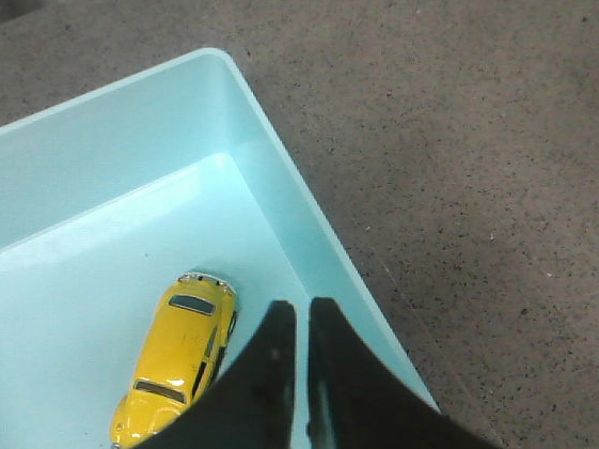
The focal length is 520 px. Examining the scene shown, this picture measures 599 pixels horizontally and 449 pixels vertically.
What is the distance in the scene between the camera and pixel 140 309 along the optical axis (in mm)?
332

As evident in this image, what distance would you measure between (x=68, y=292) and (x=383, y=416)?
0.309m

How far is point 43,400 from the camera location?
313 mm

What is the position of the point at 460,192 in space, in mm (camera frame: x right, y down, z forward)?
(115, -23, 377)

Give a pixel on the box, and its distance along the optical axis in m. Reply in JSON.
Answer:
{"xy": [269, 128], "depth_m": 0.282}

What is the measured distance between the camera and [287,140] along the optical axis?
0.385 metres

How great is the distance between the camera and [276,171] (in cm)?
29.8

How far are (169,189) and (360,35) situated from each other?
19.8 centimetres

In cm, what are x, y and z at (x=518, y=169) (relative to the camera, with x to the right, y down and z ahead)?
(16.1, -4.1, 38.8)

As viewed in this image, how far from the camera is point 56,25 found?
0.408 m

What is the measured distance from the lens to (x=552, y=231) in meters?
0.371

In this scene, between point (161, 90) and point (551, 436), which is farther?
point (551, 436)

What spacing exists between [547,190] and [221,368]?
0.260 metres

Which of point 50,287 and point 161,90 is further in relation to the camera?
point 50,287

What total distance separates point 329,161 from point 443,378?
0.540ft

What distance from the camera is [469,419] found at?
32.4cm

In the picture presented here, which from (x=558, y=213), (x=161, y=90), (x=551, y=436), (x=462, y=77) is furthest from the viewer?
(x=462, y=77)

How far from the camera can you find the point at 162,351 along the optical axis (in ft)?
0.935

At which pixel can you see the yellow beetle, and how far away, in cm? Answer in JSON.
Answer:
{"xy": [174, 359], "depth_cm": 28.4}
